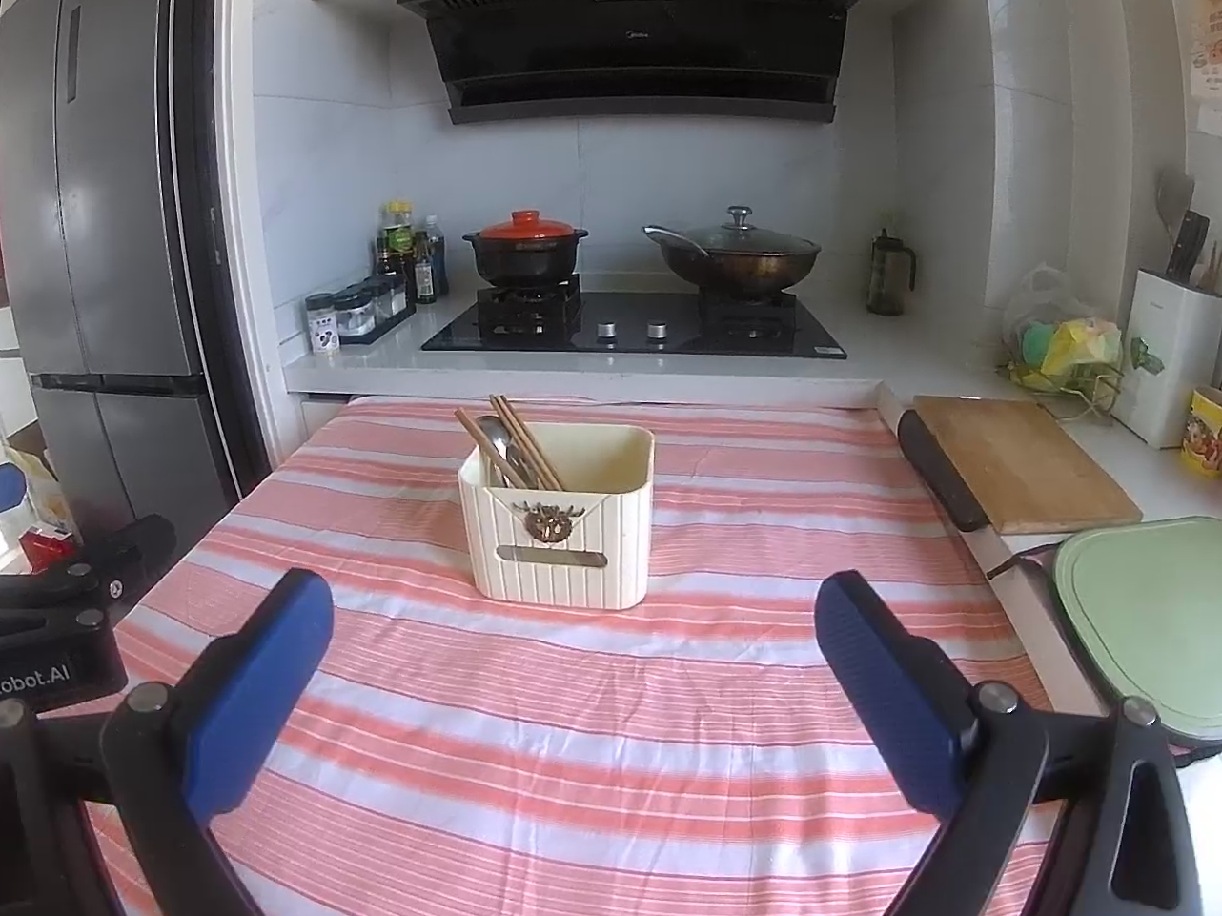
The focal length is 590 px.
How about the red-lidded pot located at <531, 248>, does it exceed 20 in across?
A: Yes
B: No
Answer: B: No
I want the one farther from the camera, the metal spoon located at <488, 424> or the red-lidded pot located at <531, 248>.
A: the red-lidded pot
B: the metal spoon
Answer: A: the red-lidded pot
Depth to the wooden cutting board located at <1034, 480>, please.
A: 10.4 in
B: 19.6 in
C: 5.5 in
D: 2.9 in
Answer: B: 19.6 in
How far away from the viewer does the pink-and-white striped cloth located at <488, 786> sit?
A: 22.7 in
B: 4.5 in
C: 7.7 in
D: 13.3 in
Answer: D: 13.3 in
Estimate, in the real 3D scene, the distance from the pink-and-white striped cloth located at <488, 786> to the red-lidded pot located at <531, 248>.
A: 21.1 in
B: 37.3 in
C: 11.9 in
Answer: B: 37.3 in
